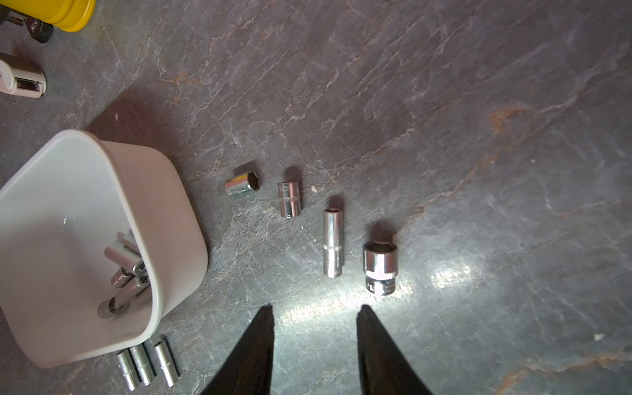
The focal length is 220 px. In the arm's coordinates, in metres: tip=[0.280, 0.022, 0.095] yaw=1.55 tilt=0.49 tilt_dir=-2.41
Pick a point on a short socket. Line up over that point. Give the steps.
Short socket: pixel (380, 251)
Spot straight below the gripper: (350, 250)
Error right in the picture ≈ 0.024 m
Error up in the picture ≈ 0.007 m
Picture right, in the arm's axes = (cos(yaw), sin(yaw)) = (cos(1.55), sin(1.55)) = (0.021, 1.000)
Picture up, in the arm's axes = (-sin(yaw), cos(yaw)) = (-1.000, 0.021)
Move = error right × picture right + error up × picture up = 0.024 × (0.021, 1.000) + 0.007 × (-1.000, 0.021) = (-0.006, 0.024) m
Target = tip + move = (0.280, 0.022) + (-0.006, 0.024) = (0.274, 0.046) m
Distance to move = √((-0.006)² + 0.024²) = 0.025 m
Lined up before the move (within 0.02 m)? 0.025 ≥ 0.02, so no
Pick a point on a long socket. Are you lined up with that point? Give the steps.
Long socket: pixel (332, 214)
Spot straight below the gripper: (350, 250)
Error right in the picture ≈ -0.012 m
Error up in the picture ≈ 0.028 m
Picture right, in the arm's axes = (cos(yaw), sin(yaw)) = (cos(1.55), sin(1.55)) = (0.021, 1.000)
Picture up, in the arm's axes = (-sin(yaw), cos(yaw)) = (-1.000, 0.021)
Move = error right × picture right + error up × picture up = -0.012 × (0.021, 1.000) + 0.028 × (-1.000, 0.021) = (-0.028, -0.011) m
Target = tip + move = (0.280, 0.022) + (-0.028, -0.011) = (0.252, 0.011) m
Distance to move = √((-0.028)² + (-0.011)²) = 0.030 m
Lined up (within 0.02 m)? 0.030 ≥ 0.02, so no
